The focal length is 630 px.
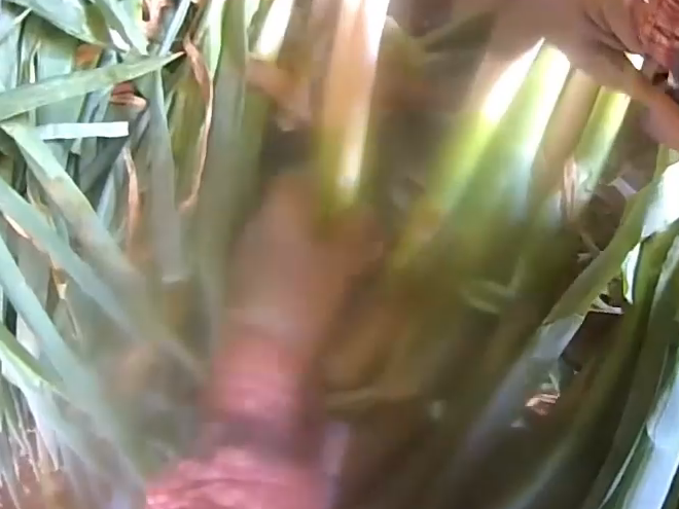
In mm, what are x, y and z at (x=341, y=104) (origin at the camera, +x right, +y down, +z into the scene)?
(0, -106, 442)

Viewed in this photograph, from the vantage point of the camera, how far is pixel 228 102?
1.566 ft

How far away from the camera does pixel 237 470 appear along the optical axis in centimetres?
32.0

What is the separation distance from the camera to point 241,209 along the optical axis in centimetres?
47.0

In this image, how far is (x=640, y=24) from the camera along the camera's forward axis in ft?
0.854

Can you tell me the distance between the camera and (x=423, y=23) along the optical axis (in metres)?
0.648

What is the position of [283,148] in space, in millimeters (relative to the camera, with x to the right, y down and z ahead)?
(-47, -85, 513)

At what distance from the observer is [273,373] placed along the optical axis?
0.353 m

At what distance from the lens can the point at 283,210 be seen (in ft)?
1.342

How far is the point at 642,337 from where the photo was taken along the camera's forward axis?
0.326 m

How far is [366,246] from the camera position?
1.350 ft

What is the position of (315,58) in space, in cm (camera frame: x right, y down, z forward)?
(-2.4, -16.1, 51.2)
